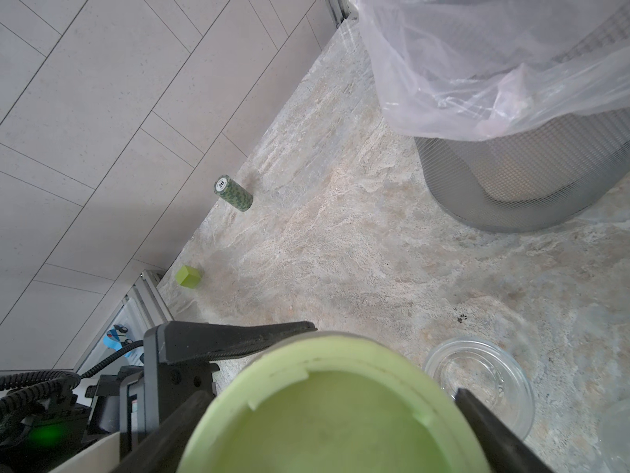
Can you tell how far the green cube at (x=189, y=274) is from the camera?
538mm
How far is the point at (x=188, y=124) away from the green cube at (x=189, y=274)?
295mm
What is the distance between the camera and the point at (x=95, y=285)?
606mm
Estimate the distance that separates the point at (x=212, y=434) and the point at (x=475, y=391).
317mm
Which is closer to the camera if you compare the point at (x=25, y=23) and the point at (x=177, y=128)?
the point at (x=25, y=23)
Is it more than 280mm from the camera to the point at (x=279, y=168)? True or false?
true
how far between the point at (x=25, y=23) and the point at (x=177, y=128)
219mm
